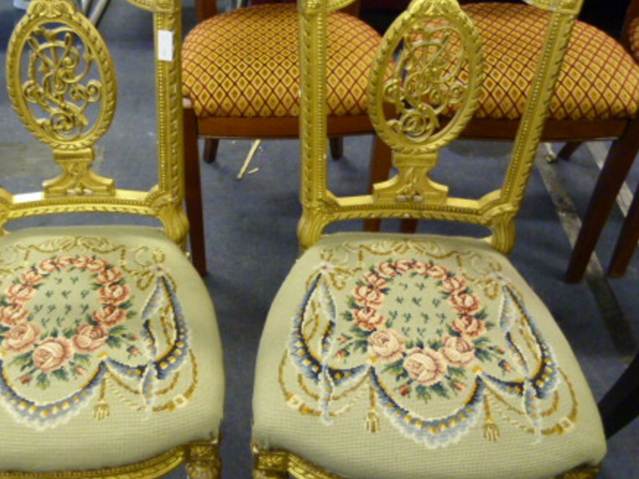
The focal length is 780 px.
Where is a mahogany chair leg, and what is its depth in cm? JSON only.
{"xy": [607, 191], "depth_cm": 151.3}
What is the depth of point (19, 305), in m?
1.11
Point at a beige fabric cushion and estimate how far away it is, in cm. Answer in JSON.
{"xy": [422, 369], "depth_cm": 101.8}
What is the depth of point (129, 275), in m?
1.16
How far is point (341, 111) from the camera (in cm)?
139.5
